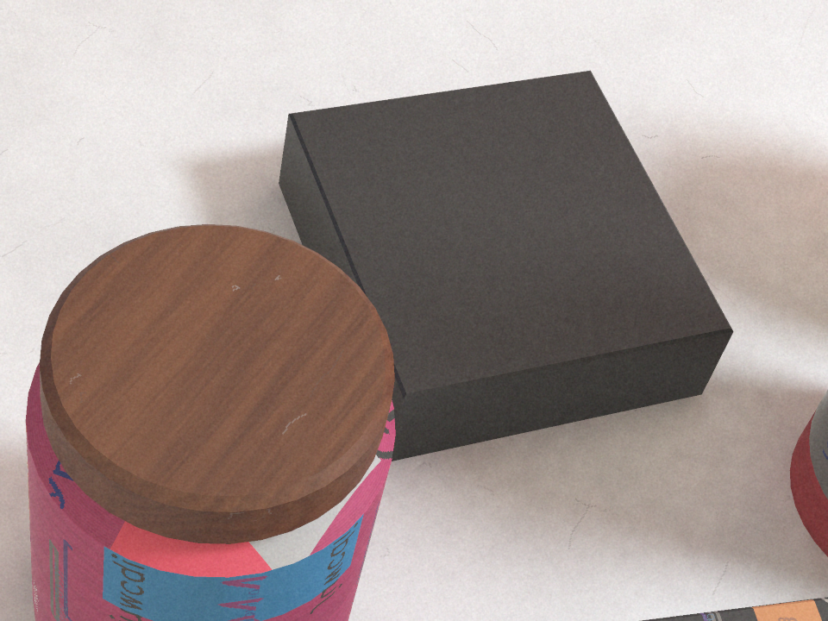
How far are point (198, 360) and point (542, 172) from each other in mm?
160

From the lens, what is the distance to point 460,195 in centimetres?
43.5

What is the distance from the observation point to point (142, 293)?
31.7 cm

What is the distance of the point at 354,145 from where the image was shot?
0.44 meters

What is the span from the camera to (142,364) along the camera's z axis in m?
0.31

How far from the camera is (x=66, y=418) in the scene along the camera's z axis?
0.30 metres

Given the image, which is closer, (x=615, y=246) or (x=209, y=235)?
(x=209, y=235)

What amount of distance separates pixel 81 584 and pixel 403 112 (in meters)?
0.17

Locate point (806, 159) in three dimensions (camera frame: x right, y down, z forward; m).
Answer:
(0.116, -0.045, 0.505)

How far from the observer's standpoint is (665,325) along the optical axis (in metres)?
0.42

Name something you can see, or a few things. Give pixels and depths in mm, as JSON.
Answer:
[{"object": "box", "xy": [504, 256], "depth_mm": 425}]

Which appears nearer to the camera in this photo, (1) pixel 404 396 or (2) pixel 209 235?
(2) pixel 209 235

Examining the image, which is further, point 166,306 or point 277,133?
point 277,133

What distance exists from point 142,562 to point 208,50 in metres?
0.22

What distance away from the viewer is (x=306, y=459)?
0.30 m

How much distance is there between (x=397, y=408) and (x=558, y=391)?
42 mm

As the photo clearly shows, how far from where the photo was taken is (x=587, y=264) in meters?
0.43

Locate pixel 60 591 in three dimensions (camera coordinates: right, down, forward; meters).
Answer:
(-0.069, 0.055, 0.335)
